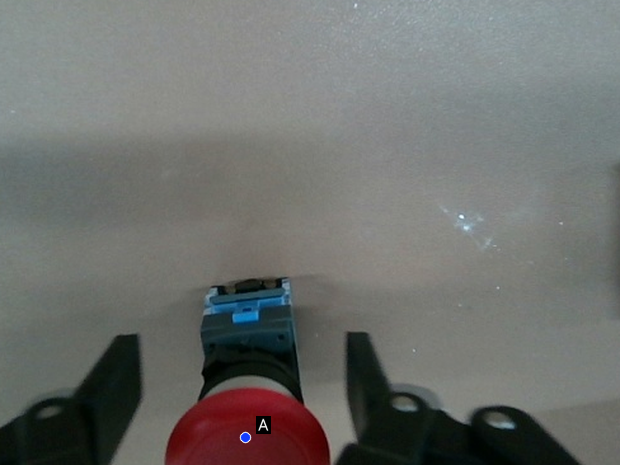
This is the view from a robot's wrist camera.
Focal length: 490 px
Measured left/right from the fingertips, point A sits 4 mm to the right.
